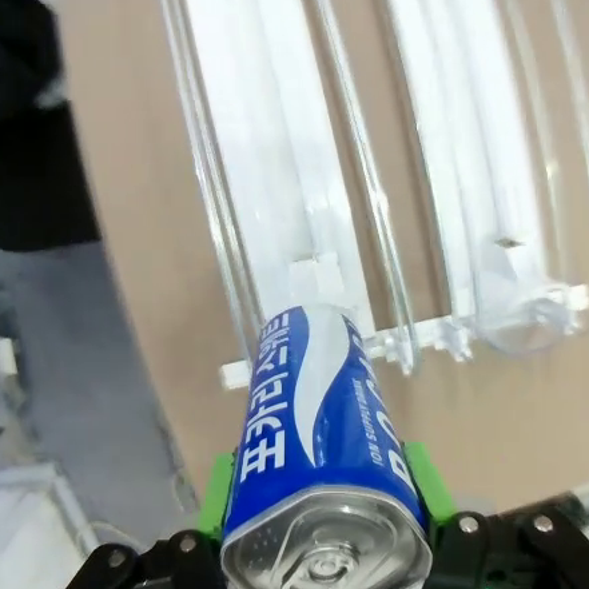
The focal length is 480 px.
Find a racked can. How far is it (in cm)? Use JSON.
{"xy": [323, 540], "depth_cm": 10.6}
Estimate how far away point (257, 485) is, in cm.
10.9
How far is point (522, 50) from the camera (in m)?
0.244
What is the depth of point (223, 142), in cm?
25.9
